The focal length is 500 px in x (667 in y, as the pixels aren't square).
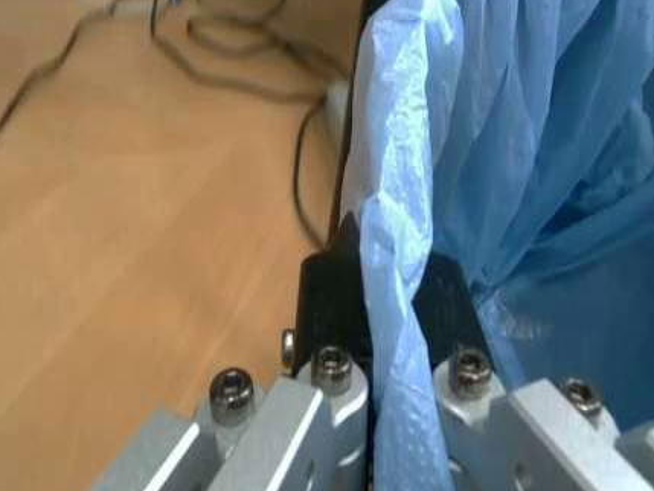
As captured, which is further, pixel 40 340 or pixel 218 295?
pixel 218 295

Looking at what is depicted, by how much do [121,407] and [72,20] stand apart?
0.628 m

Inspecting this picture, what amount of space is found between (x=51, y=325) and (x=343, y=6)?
80.1cm

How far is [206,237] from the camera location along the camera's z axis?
2.030 ft

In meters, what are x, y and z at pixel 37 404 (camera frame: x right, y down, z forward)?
(-0.268, 0.111, 0.459)

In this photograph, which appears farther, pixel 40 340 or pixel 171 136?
pixel 171 136

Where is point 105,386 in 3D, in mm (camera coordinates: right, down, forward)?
(-214, 103, 481)

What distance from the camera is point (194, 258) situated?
1.952ft

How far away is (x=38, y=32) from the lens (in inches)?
32.72

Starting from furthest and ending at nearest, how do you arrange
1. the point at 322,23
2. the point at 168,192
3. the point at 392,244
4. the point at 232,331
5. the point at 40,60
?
the point at 322,23
the point at 40,60
the point at 168,192
the point at 232,331
the point at 392,244

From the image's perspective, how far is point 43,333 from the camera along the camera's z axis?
50.4cm

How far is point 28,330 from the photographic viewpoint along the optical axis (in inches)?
19.79

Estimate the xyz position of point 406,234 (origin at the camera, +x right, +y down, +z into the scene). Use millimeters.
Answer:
(16, -2, 100)

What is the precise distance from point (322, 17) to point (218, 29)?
0.228 metres

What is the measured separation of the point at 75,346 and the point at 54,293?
6.3 cm

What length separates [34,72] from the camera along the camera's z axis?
0.763m

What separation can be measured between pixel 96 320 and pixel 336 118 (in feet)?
1.389

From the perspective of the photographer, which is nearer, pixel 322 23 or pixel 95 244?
pixel 95 244

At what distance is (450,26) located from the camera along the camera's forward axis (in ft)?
0.404

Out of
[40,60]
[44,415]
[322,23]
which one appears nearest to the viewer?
[44,415]

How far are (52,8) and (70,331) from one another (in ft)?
1.913

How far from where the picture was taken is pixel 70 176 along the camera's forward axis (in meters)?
0.644

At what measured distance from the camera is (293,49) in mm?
938
